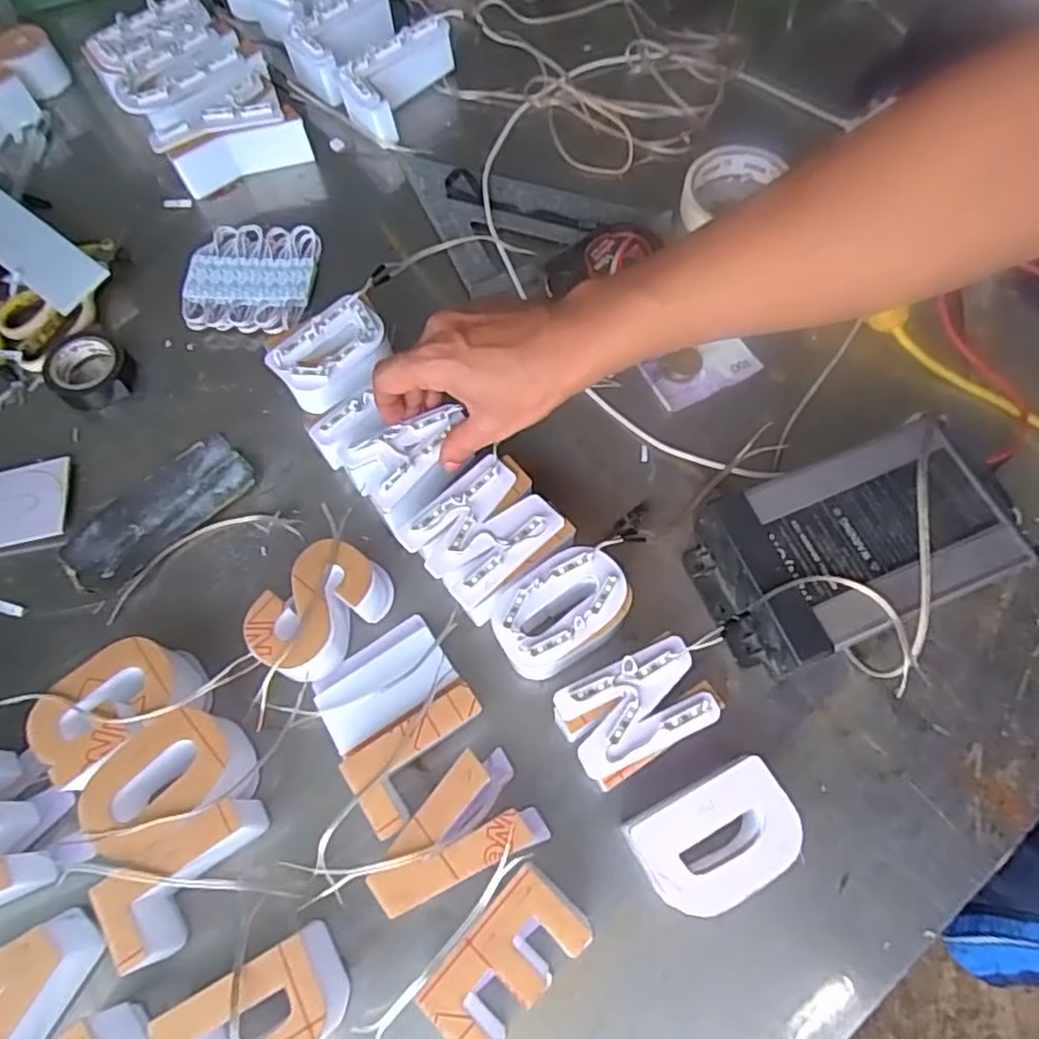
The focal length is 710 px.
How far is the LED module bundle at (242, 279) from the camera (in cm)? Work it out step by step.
Endpoints: (184, 278), (315, 278)
Real size ≈ 10.7 cm
Size in the image = 315 - 184 = 131 px
Depth = focal length · real size / size in the image = 710 · 10.7 / 131 = 58.0 cm
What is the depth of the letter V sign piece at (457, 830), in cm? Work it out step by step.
Endpoints: (374, 898), (536, 810)
Real size ≈ 10.3 cm
Size in the image = √((536 - 374)² + (898 - 810)²) = 184 px
Depth = focal length · real size / size in the image = 710 · 10.3 / 184 = 39.7 cm
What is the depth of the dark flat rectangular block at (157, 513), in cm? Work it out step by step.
Endpoints: (70, 577), (240, 452)
Real size ≈ 14.9 cm
Size in the image = √((240 - 70)² + (577 - 452)²) = 211 px
Depth = focal length · real size / size in the image = 710 · 14.9 / 211 = 50.1 cm
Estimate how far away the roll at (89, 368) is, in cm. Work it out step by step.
Endpoints: (41, 373), (136, 373)
Real size ≈ 7.2 cm
Size in the image = 136 - 41 = 95 px
Depth = focal length · real size / size in the image = 710 · 7.2 / 95 = 53.8 cm
